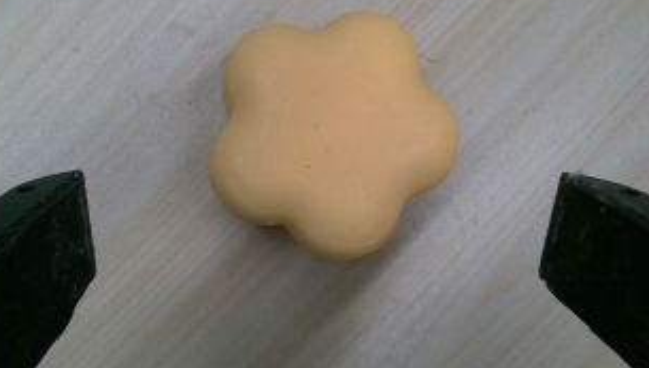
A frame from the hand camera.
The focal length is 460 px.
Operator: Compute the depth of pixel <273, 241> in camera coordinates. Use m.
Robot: 0.143 m
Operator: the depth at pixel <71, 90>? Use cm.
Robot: 13.7 cm
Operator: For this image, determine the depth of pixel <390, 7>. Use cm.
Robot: 15.4 cm
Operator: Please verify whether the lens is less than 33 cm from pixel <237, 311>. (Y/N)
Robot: Y
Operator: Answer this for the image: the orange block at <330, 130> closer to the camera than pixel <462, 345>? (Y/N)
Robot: Y
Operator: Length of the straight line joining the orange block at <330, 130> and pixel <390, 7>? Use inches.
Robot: 2.6 in
